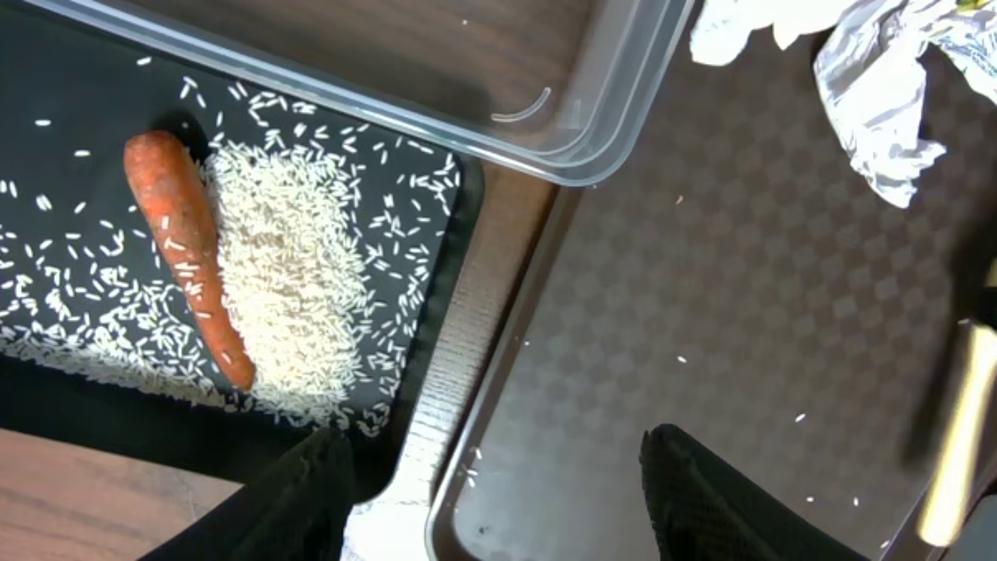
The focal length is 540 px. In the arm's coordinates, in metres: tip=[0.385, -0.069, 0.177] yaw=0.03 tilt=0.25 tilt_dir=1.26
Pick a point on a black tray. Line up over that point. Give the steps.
Black tray: at (28, 398)
Going straight down, the gripper lands at: (459, 254)
Error right in the image ≈ -0.209 m
Error up in the image ≈ -0.069 m
Image right, in the arm's axes = (cos(yaw), sin(yaw)) = (cos(0.03), sin(0.03)) = (1.000, 0.030)
Image up, in the arm's axes = (-sin(yaw), cos(yaw)) = (-0.030, 1.000)
Move = error right * image right + error up * image up = -0.209 * (1.000, 0.030) + (-0.069) * (-0.030, 1.000) = (-0.207, -0.075) m
New position = tip + move = (0.385, -0.069) + (-0.207, -0.075) = (0.178, -0.144) m
Distance to move = sqrt((-0.207)^2 + (-0.075)^2) = 0.220 m
Lined up before moving (within 0.02 m)? 0.220 >= 0.02, so no
